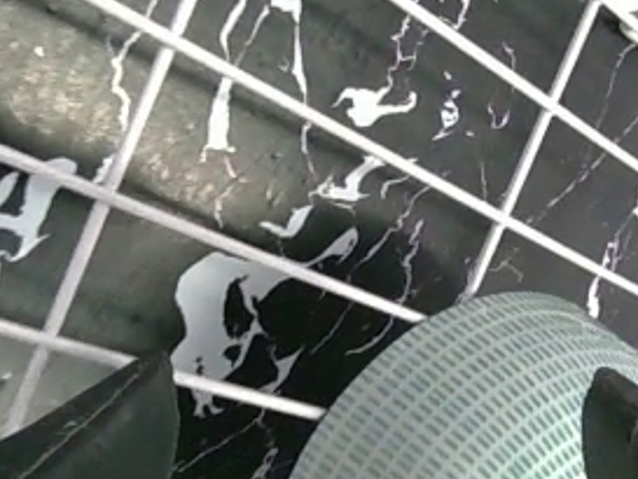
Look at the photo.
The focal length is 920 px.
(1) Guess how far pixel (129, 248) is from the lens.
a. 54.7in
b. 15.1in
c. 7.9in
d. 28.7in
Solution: c
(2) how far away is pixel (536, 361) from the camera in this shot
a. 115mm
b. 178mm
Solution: b
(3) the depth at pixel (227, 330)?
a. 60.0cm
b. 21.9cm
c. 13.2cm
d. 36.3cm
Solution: b
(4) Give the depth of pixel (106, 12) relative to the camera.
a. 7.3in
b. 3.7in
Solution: a
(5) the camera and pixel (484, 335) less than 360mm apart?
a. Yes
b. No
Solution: a
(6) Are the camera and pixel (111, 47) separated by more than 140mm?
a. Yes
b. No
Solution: a
